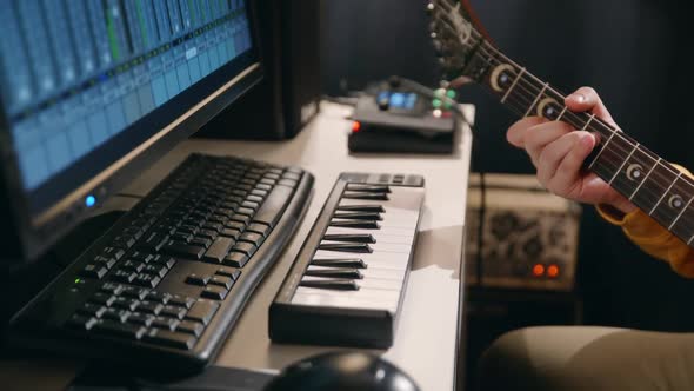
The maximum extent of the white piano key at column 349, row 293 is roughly 88 mm.
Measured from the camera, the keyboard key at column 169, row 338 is 899 mm away.
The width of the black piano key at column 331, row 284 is 8 mm.
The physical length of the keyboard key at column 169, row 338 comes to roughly 40 mm.
